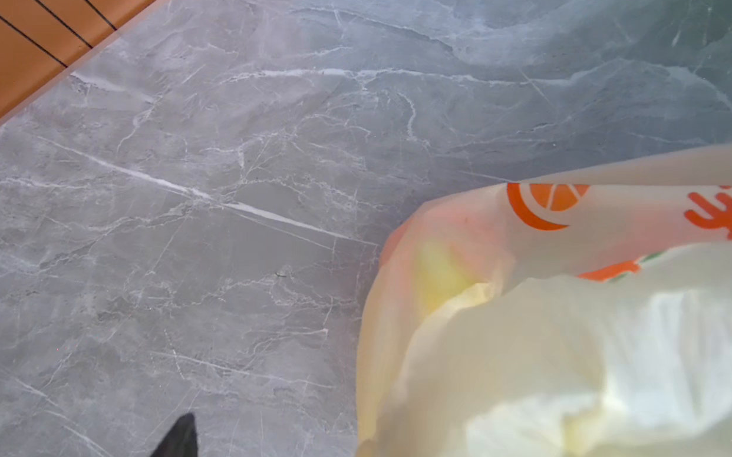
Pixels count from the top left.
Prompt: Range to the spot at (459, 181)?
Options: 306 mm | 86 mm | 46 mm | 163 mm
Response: 306 mm

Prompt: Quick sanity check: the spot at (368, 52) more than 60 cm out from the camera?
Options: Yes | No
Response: No

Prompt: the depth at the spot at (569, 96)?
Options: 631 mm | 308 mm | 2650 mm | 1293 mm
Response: 308 mm

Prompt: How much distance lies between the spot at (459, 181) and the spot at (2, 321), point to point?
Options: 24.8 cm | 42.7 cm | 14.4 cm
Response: 42.7 cm

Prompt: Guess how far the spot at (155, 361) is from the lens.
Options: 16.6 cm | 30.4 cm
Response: 30.4 cm

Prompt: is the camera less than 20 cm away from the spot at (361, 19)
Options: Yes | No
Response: No

